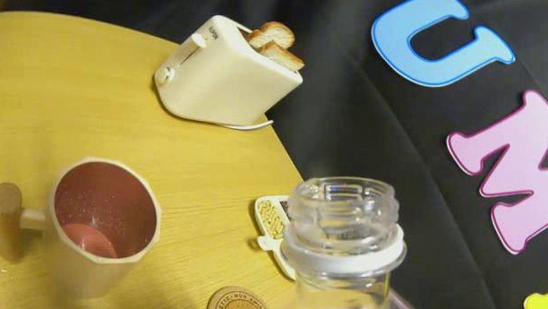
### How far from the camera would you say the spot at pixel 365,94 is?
26.5 in.

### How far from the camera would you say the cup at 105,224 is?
9.2 in.

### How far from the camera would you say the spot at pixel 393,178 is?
24.8 in.

